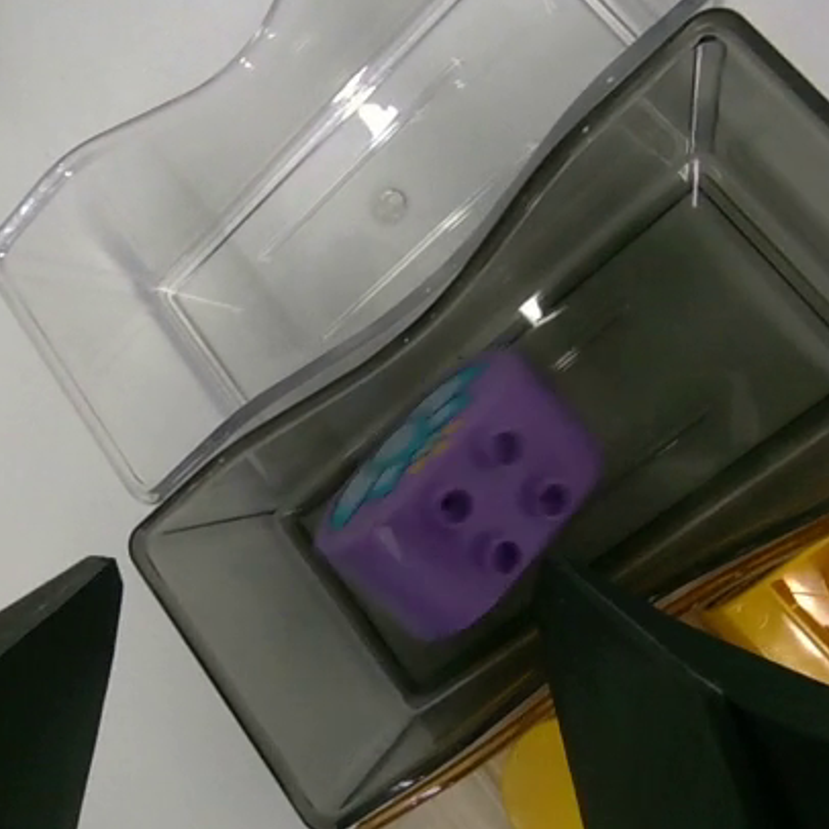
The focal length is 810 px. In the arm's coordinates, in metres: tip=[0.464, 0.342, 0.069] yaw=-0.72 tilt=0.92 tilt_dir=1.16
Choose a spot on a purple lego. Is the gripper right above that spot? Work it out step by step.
Purple lego: at (482, 474)
Where the gripper would land: (368, 561)
Gap right in the image ≈ 0.023 m
Gap up in the image ≈ 0.018 m
Image right, in the arm's axes = (cos(yaw), sin(yaw)) = (cos(-0.72), sin(-0.72)) = (0.752, -0.659)
Image up, in the arm's axes = (-sin(yaw), cos(yaw)) = (0.659, 0.752)
Move = gap right * image right + gap up * image up = 0.023 * (0.752, -0.659) + 0.018 * (0.659, 0.752) = (0.029, -0.002) m
New position = tip + move = (0.464, 0.342) + (0.029, -0.002) = (0.493, 0.340) m
Length of the move = sqrt(0.029^2 + (-0.002)^2) = 0.029 m
Lined up (within 0.02 m)? 0.029 >= 0.02, so no
